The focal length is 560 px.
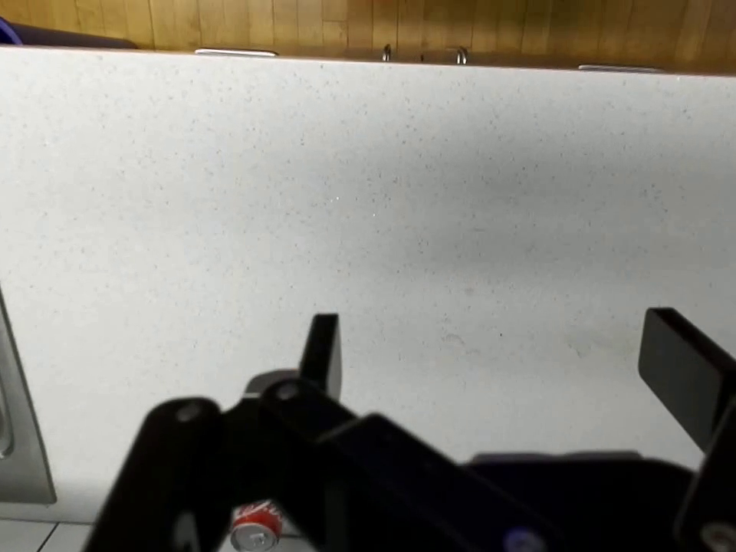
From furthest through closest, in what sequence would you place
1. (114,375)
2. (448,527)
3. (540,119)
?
(114,375) > (540,119) > (448,527)

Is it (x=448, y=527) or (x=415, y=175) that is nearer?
(x=448, y=527)

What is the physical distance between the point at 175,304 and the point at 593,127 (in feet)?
1.61

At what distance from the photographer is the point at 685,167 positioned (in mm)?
544

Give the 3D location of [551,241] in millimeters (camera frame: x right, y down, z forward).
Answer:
(194, -36, 588)

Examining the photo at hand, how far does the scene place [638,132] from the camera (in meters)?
0.54

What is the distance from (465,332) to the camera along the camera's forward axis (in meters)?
0.64

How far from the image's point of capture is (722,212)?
1.835ft

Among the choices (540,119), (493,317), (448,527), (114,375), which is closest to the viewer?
(448,527)

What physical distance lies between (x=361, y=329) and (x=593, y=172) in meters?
0.30

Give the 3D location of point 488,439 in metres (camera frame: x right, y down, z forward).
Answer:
(0.153, 0.207, 0.706)

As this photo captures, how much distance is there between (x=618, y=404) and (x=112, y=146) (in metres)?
0.64

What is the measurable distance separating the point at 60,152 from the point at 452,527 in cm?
64.0

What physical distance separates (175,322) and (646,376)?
59.8 centimetres

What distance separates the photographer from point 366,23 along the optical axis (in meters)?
1.33

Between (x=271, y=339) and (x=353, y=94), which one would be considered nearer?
(x=353, y=94)

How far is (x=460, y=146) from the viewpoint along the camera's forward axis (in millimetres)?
556

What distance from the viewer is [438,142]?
55.6cm

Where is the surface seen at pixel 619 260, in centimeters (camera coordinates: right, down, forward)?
(26.7, -1.7, 59.0)

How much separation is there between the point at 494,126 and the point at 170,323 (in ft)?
1.41

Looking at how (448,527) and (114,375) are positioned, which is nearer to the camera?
(448,527)

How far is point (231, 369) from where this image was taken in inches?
27.19

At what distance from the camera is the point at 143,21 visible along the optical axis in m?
1.47
